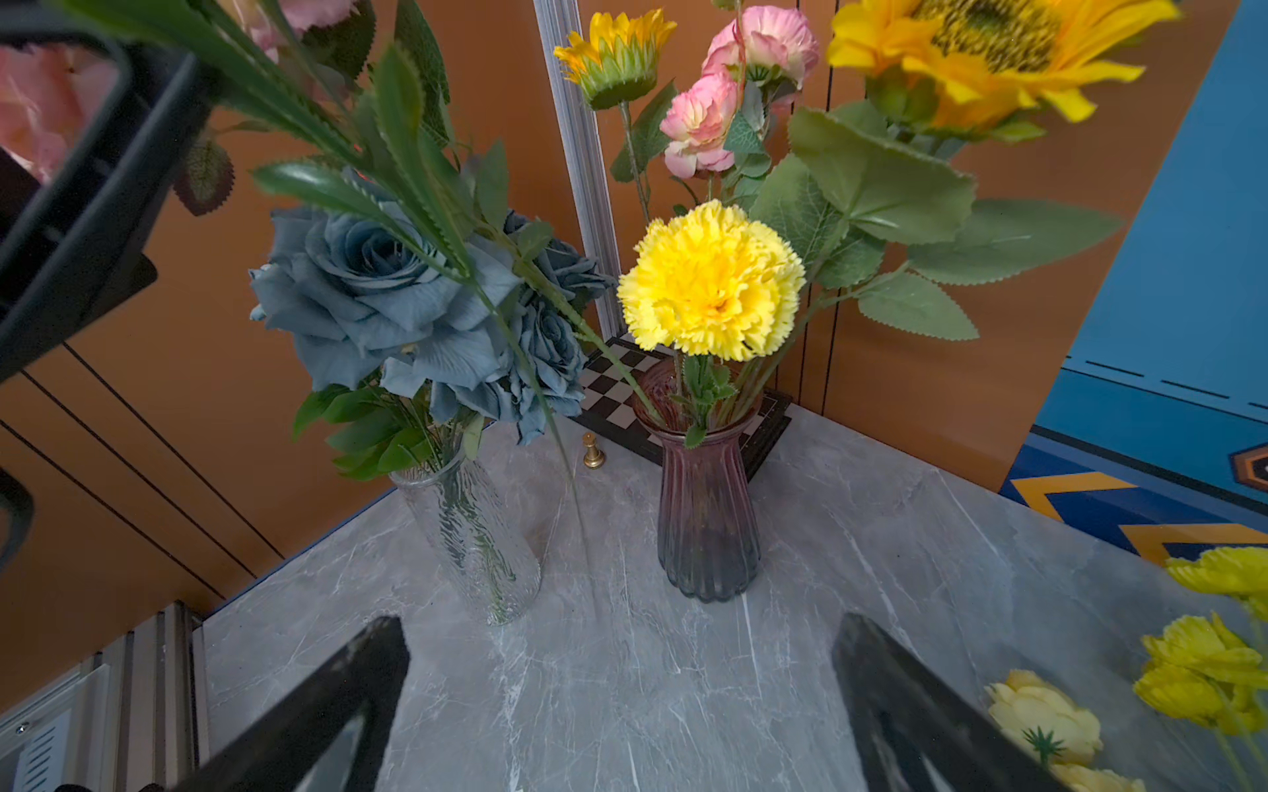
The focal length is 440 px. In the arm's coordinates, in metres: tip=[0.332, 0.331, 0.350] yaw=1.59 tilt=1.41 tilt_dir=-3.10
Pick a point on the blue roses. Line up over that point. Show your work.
Blue roses: at (384, 288)
Going straight down, the gripper lands: below the image
Gap right in the image ≈ -0.087 m
Gap up in the image ≈ 0.112 m
Image right, in the arm's axes = (cos(yaw), sin(yaw)) = (cos(1.59), sin(1.59)) = (-0.019, 1.000)
Image up, in the arm's axes = (-sin(yaw), cos(yaw)) = (-1.000, -0.019)
Move = gap right × image right + gap up × image up = -0.087 × (-0.019, 1.000) + 0.112 × (-1.000, -0.019) = (-0.110, -0.089) m
New position = tip + move = (0.332, 0.331) + (-0.110, -0.089) = (0.222, 0.242) m
Length of the move = √((-0.110)² + (-0.089)²) = 0.141 m
Lined up already (within 0.02 m)? 0.141 ≥ 0.02, so no
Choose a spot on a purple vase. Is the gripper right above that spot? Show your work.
Purple vase: at (708, 523)
Going straight down, the gripper lands: below the image
Gap right in the image ≈ 0.037 m
Gap up in the image ≈ 0.192 m
Image right, in the arm's axes = (cos(yaw), sin(yaw)) = (cos(1.59), sin(1.59)) = (-0.019, 1.000)
Image up, in the arm's axes = (-sin(yaw), cos(yaw)) = (-1.000, -0.019)
Move = gap right × image right + gap up × image up = 0.037 × (-0.019, 1.000) + 0.192 × (-1.000, -0.019) = (-0.193, 0.033) m
New position = tip + move = (0.332, 0.331) + (-0.193, 0.033) = (0.139, 0.364) m
Length of the move = √((-0.193)² + 0.033²) = 0.196 m
Lined up (within 0.02 m)? 0.196 ≥ 0.02, so no
